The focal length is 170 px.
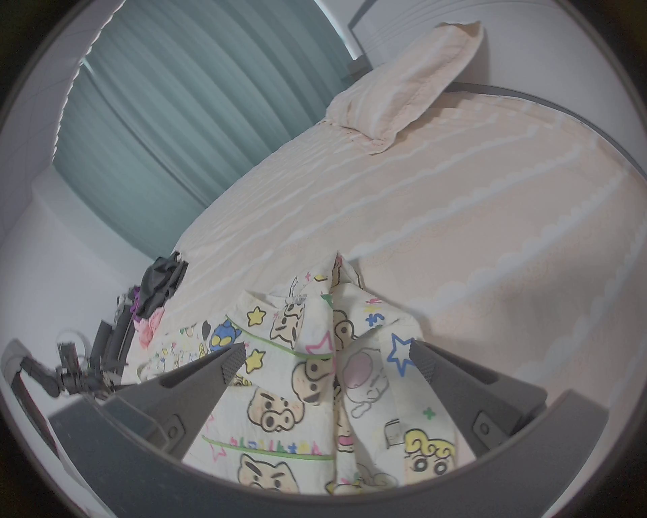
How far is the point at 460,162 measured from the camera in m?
0.173

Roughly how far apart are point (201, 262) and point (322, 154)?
469 mm

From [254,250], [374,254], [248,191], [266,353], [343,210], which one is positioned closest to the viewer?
[266,353]

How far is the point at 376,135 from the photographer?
0.305 metres

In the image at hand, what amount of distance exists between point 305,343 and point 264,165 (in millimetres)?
991

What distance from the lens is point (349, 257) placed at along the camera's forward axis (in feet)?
0.600

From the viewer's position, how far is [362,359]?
0.114 meters

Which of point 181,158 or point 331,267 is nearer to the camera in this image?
point 331,267

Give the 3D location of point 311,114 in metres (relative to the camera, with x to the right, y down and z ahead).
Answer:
(-0.091, -1.129, 1.121)

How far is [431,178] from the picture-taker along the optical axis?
185mm

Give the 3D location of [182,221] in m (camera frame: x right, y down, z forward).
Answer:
(-1.577, -0.424, 1.593)

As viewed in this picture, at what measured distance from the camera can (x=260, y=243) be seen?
1.017 feet

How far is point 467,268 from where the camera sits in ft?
0.372

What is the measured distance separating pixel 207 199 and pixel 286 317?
184.6cm

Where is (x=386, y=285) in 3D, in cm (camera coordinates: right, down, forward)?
(5.4, 2.3, 14.4)

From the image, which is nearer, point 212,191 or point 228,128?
point 228,128

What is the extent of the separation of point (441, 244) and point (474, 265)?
0.113ft

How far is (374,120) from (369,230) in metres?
0.279

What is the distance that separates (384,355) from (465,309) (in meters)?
0.067

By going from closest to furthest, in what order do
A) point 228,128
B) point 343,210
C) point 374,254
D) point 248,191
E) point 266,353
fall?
point 266,353, point 374,254, point 343,210, point 248,191, point 228,128

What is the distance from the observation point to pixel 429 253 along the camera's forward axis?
0.138m

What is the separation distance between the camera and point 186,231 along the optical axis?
1.318 m
